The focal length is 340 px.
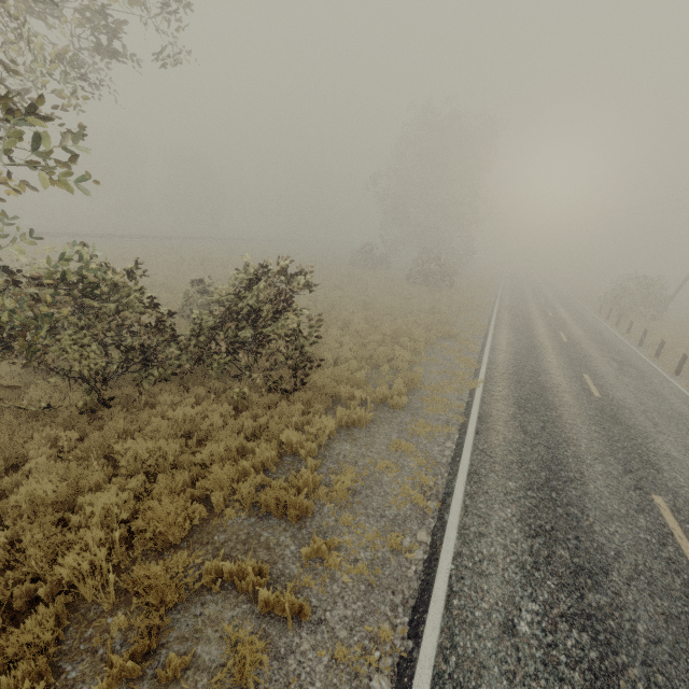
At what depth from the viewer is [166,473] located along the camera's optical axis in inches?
257

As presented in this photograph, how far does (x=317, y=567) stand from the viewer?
496cm

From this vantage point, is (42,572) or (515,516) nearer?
(42,572)

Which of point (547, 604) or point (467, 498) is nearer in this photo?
point (547, 604)

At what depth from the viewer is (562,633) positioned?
4.29m

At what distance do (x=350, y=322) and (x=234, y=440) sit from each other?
396 inches

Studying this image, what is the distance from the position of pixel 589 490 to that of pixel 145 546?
26.4 ft

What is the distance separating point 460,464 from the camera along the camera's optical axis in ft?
24.2

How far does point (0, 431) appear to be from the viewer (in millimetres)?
6281

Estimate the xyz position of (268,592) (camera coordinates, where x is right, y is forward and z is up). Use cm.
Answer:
(-94, 429, -309)

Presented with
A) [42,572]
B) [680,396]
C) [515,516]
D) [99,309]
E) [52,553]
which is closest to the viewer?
[42,572]

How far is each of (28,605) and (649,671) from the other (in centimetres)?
744

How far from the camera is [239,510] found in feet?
18.9

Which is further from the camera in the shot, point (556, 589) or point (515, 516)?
point (515, 516)

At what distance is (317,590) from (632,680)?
12.2ft

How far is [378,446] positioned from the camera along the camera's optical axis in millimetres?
7895

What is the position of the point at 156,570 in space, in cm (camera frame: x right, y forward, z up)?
(-215, 394, -258)

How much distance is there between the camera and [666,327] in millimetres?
25297

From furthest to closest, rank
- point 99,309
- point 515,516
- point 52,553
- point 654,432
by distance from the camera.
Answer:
point 654,432
point 99,309
point 515,516
point 52,553

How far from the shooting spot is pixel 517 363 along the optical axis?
13867 millimetres

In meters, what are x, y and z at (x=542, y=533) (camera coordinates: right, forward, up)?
(3.30, 5.75, -3.16)

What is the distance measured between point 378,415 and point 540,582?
16.2ft
